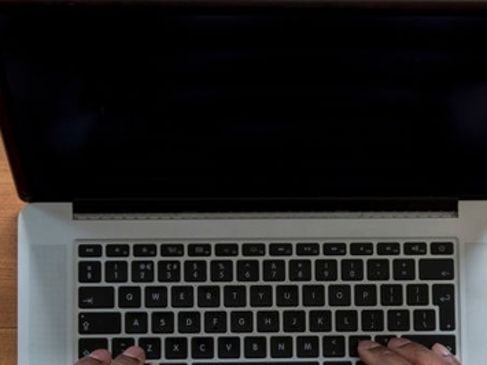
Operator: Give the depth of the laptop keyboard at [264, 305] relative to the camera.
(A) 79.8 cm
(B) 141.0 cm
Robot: A
